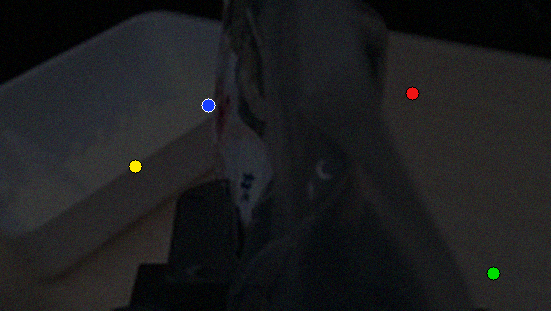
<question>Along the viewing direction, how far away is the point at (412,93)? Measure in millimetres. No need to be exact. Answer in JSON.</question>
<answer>{"estimate_mm": 517}</answer>
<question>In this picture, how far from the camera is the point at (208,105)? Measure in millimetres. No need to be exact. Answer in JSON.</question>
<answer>{"estimate_mm": 568}</answer>
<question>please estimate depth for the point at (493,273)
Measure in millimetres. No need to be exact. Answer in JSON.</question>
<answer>{"estimate_mm": 346}</answer>
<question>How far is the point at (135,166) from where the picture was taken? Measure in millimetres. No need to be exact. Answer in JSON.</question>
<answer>{"estimate_mm": 428}</answer>
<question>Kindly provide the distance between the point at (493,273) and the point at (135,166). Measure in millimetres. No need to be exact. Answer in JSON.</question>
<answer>{"estimate_mm": 241}</answer>
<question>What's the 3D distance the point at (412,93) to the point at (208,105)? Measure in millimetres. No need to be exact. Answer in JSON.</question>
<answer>{"estimate_mm": 182}</answer>
